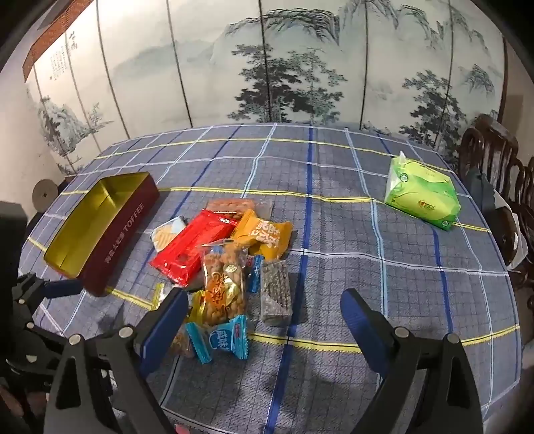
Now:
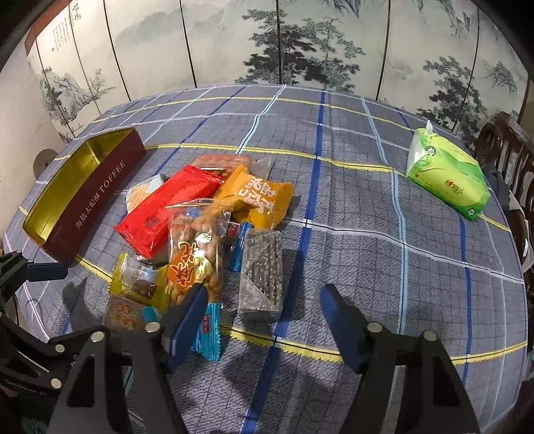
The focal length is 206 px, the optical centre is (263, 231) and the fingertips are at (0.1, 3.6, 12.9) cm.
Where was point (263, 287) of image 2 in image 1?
[277, 300]
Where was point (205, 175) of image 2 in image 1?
[220, 218]
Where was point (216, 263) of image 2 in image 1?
[241, 286]
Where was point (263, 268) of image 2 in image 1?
[276, 286]
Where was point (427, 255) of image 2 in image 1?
[403, 266]
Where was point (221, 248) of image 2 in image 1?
[243, 275]
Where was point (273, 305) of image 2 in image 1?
[286, 311]
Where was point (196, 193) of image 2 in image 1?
[217, 234]
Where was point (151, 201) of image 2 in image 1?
[179, 241]
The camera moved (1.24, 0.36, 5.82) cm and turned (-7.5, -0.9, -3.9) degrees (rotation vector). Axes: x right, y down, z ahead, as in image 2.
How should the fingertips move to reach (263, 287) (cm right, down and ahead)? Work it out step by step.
Match in image 1: (277, 300)
Lens distortion: too large to triangulate
Depth ≈ 12.4 cm
Right of the camera = (x - centre x) * depth / focal length = (263 - 263) * 12.4 / 206 = 0.0 cm
Down from the camera = (y - centre y) * depth / focal length = (287 - 231) * 12.4 / 206 = 3.4 cm
Offset = (right, down, depth) - fingertips = (0.0, 3.4, 12.4) - (0.1, 3.6, 12.9) = (-0.1, -0.2, -0.5) cm
Is that point where the fingertips would close? yes
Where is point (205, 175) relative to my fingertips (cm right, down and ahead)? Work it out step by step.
Match in image 1: (220, 218)
Lens distortion: too large to triangulate
Depth ≈ 20.9 cm
Right of the camera ≈ -6.2 cm
Down from the camera ≈ -6.0 cm
Offset = (right, down, depth) - fingertips = (-6.2, -6.0, 20.9) - (0.1, 3.6, 12.9) = (-6.3, -9.6, 8.0) cm
Is that point where the fingertips would close? no
